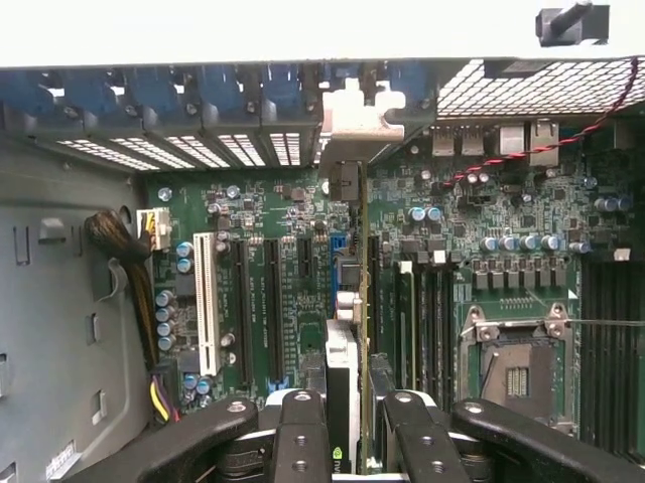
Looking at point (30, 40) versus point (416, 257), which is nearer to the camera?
point (30, 40)

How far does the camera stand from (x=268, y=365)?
250 mm

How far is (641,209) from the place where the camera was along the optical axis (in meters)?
0.26

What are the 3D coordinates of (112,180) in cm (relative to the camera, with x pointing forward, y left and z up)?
(21.2, 11.2, 3.5)

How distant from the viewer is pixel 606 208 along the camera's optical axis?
0.815 feet

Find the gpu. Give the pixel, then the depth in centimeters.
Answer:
[344,377], 13.0 centimeters

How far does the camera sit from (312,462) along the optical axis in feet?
0.25

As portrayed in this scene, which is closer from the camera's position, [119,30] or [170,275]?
[119,30]

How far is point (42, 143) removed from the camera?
0.14 metres

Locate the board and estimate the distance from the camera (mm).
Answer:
(252, 302), 248 mm

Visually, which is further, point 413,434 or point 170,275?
point 170,275

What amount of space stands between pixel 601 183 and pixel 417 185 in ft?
0.40

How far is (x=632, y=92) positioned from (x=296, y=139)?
0.510ft

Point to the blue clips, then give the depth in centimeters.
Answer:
(151,97), 12.5 centimeters

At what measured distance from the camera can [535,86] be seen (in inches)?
6.57

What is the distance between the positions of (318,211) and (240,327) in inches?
3.35

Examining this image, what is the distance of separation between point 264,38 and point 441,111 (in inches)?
5.30

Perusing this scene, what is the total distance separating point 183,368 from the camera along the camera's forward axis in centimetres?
24.4

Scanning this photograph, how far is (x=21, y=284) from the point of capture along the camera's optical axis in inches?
5.60

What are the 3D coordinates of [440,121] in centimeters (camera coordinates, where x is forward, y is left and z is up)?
(22.1, -6.7, 7.0)
